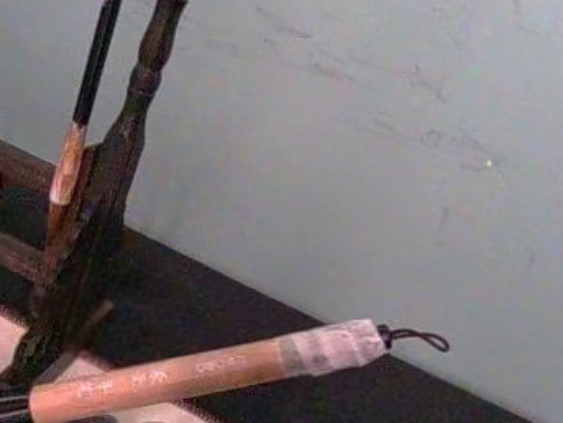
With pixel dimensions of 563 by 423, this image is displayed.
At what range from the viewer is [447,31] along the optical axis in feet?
1.302

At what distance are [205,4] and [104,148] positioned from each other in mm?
190

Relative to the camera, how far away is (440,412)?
421 mm

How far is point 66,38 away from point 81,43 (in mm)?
12

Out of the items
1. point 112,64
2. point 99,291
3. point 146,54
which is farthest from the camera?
point 112,64

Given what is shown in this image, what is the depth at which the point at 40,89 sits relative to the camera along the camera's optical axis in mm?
478

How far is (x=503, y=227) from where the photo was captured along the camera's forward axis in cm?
42.4

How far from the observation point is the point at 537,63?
0.389 meters

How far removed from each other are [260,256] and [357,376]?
0.112 meters

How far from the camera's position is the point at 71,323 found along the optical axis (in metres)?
0.314

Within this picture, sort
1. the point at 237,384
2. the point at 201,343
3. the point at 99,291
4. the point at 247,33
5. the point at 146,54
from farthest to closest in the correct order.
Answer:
the point at 247,33
the point at 201,343
the point at 99,291
the point at 146,54
the point at 237,384

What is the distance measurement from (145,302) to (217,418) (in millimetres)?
104

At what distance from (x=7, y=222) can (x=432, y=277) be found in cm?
27.6

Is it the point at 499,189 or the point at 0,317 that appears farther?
the point at 499,189

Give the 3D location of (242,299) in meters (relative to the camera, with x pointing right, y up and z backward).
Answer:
(-0.028, -0.062, -0.454)

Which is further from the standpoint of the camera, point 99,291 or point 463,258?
point 463,258

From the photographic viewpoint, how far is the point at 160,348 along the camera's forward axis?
373mm

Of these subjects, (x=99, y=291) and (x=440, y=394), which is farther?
(x=440, y=394)

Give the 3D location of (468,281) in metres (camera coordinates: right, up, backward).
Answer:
(0.127, -0.048, -0.441)

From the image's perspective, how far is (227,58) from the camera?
17.14 inches

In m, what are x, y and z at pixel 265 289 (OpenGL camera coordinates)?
(-0.013, -0.058, -0.480)

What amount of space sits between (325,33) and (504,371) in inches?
10.36

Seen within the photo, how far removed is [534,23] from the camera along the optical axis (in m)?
0.383
